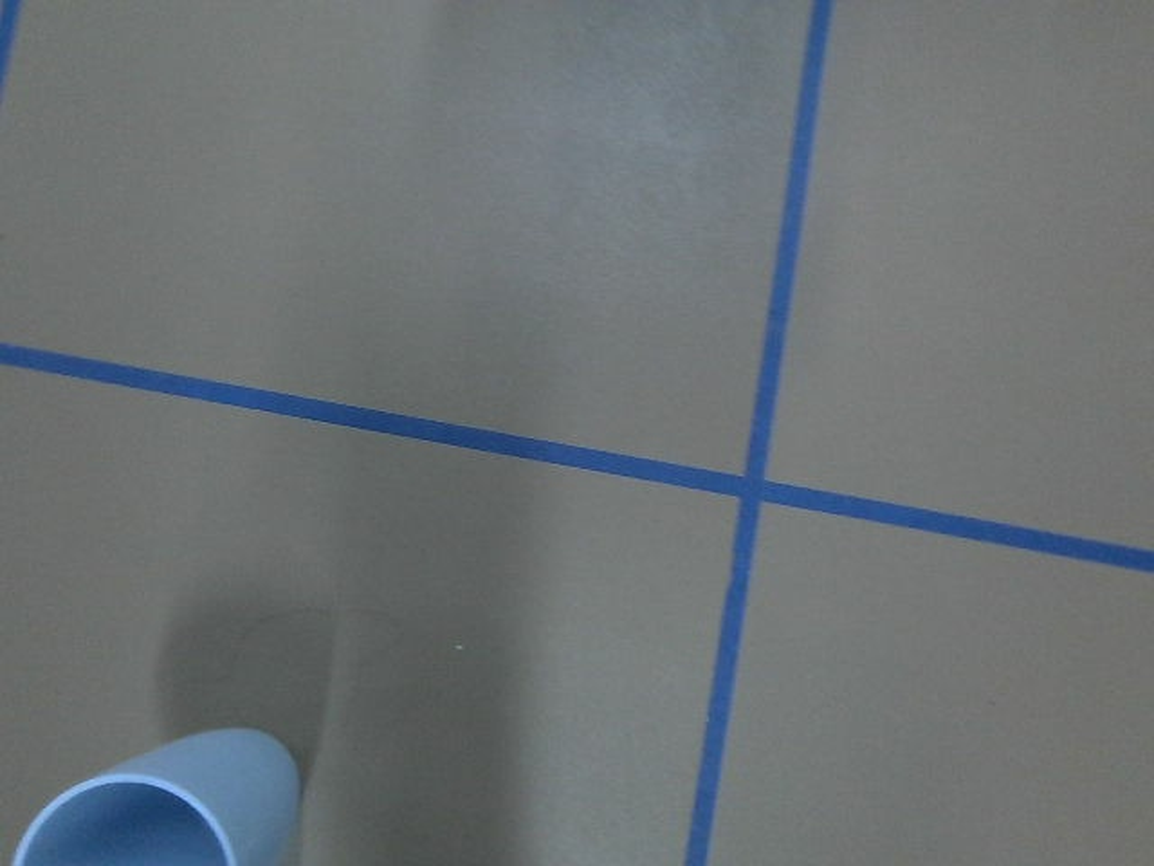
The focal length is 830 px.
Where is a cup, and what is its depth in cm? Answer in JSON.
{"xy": [210, 798], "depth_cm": 28.2}
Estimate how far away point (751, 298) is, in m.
0.381
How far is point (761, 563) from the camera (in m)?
0.369
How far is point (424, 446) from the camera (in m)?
0.381
